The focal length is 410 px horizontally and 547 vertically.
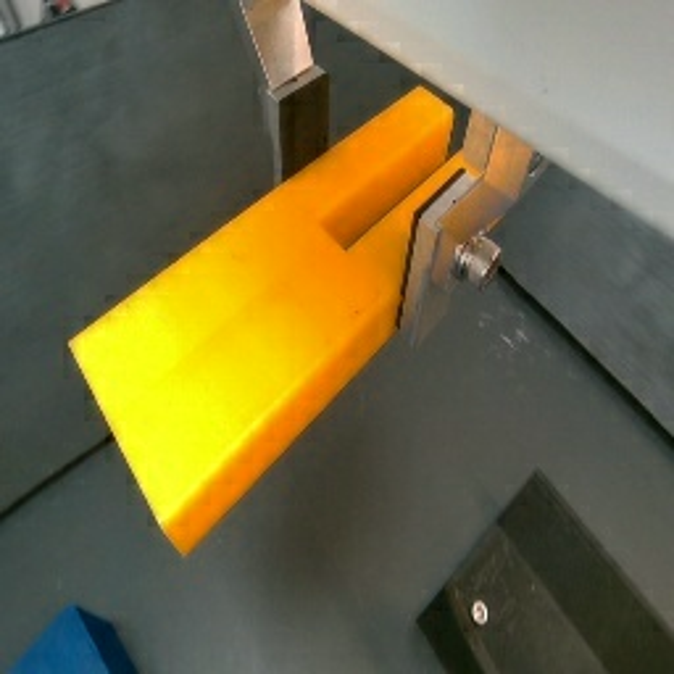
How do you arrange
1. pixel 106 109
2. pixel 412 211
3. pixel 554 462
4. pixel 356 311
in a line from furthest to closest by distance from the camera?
pixel 554 462 > pixel 106 109 > pixel 412 211 > pixel 356 311

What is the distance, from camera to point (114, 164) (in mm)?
297

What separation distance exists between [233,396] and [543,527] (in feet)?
0.809

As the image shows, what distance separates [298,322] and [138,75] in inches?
10.35

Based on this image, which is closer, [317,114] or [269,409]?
[269,409]

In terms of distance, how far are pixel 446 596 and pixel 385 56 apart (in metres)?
0.347

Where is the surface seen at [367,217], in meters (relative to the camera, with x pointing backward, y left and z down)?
(-0.157, -0.015, -0.035)

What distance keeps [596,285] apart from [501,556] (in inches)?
7.75

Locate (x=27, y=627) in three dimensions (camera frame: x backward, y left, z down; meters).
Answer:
(-0.261, 0.192, 0.138)

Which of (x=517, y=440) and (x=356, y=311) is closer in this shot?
(x=356, y=311)

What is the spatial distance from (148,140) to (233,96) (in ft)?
0.235

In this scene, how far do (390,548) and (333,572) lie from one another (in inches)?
1.66

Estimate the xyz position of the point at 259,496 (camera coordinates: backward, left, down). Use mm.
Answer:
(-301, 51, 86)

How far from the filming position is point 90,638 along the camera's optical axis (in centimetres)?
21.5

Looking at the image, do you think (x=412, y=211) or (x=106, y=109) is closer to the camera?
(x=412, y=211)

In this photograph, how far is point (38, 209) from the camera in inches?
10.99

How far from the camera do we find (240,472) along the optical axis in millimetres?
105

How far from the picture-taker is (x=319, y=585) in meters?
0.275

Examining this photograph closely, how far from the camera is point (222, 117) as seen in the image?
32.8cm

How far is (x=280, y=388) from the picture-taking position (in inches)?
4.36

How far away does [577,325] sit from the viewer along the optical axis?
356 millimetres

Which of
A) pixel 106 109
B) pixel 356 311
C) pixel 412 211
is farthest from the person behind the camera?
pixel 106 109

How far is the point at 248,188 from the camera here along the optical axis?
0.342 m
